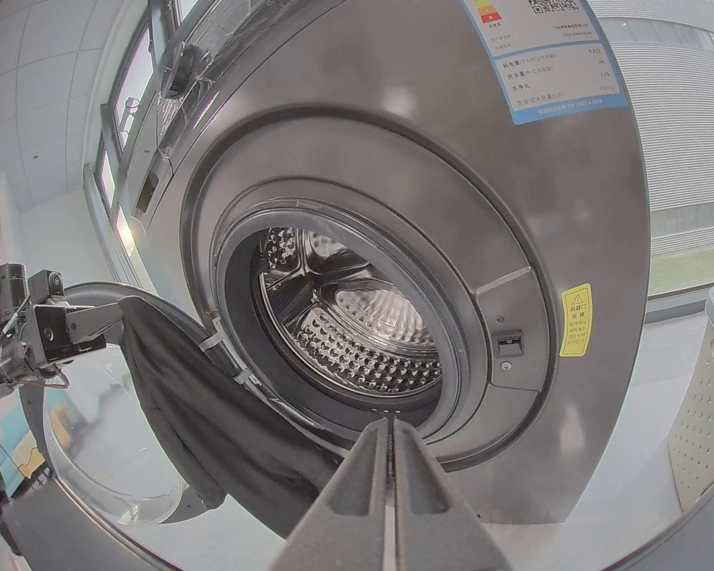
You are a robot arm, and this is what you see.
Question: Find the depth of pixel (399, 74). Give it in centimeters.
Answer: Approx. 10.6 centimeters.

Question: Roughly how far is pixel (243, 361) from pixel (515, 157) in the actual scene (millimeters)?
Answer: Approx. 423 millimeters.

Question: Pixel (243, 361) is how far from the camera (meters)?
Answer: Approx. 0.367 meters.

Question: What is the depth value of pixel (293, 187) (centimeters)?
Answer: Approx. 18.2 centimeters.

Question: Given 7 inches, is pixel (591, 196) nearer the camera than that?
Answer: Yes.

